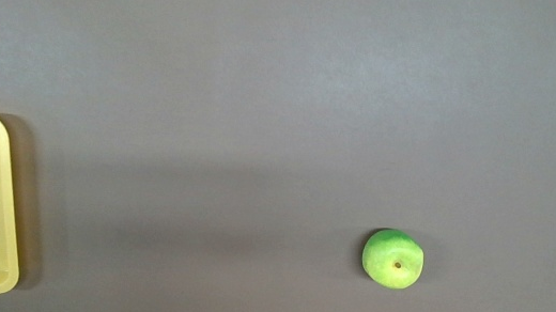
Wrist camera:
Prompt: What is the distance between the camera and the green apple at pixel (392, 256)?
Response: about 54.8cm

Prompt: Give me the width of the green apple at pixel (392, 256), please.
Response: about 8.2cm

